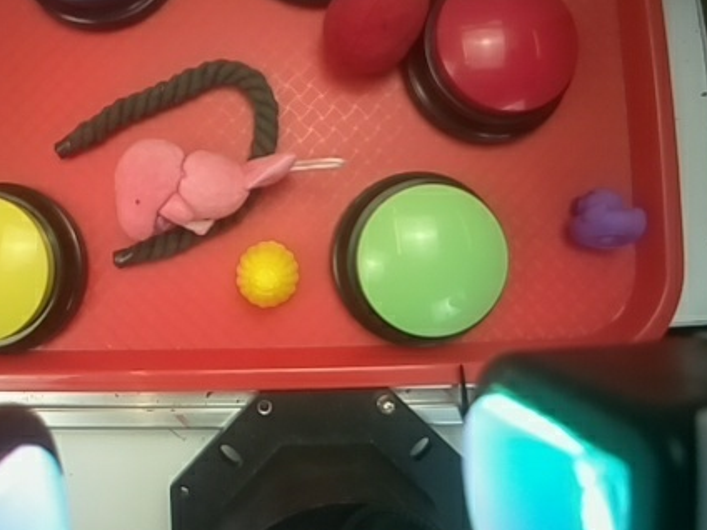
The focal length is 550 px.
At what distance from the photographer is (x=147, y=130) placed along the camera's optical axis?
0.908 ft

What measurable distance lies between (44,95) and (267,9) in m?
0.13

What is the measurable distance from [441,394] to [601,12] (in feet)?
0.78

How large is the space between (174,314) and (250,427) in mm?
70

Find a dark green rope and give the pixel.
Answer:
(185, 89)

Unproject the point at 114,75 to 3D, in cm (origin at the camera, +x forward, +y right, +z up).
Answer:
(27.5, -12.6, 10.1)

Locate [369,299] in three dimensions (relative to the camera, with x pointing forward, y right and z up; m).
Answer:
(0.263, 0.008, -0.016)

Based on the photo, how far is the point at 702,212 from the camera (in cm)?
36.2

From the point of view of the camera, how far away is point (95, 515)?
26.9cm

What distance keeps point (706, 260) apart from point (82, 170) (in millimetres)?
376

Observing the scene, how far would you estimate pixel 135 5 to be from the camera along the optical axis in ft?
0.88

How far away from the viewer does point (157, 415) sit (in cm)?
27.5

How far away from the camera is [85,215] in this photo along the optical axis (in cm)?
27.0

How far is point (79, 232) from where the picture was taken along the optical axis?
0.26 meters

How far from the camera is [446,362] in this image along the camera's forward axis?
29.0 cm
